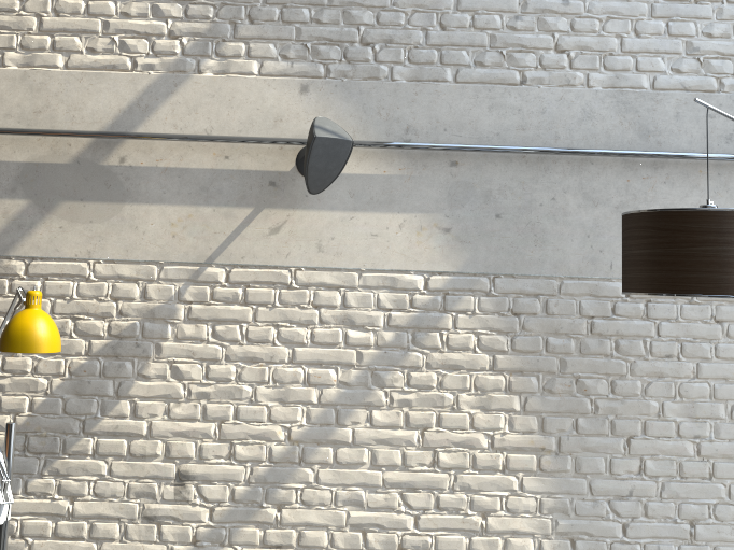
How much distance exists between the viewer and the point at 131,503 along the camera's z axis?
3.86m

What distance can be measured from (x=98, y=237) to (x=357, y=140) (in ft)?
3.70

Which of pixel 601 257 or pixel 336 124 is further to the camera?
pixel 601 257

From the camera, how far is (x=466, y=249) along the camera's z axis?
3.90m

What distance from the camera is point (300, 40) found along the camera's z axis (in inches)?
153

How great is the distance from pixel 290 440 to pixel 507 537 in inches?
36.6

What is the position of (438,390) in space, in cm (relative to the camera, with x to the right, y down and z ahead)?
(28, 45, 390)

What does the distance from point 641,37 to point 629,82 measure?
0.20 meters

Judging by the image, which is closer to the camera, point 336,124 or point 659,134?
point 336,124

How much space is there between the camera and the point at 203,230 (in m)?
3.87

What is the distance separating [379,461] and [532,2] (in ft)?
6.49

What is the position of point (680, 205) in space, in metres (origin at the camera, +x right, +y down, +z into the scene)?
(1.28, -0.29, 3.93)

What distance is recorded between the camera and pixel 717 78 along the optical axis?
3.94 meters

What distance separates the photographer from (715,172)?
155 inches

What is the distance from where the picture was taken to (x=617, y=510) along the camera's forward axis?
3.91 meters

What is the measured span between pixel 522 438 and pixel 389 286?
0.79m

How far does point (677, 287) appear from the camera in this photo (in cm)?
299

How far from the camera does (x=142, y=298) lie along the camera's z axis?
3.87 meters

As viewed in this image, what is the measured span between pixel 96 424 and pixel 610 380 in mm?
2058

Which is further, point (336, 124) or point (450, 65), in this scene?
point (450, 65)

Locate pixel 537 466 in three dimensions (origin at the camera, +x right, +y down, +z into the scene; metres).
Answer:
(0.67, 0.75, 3.91)
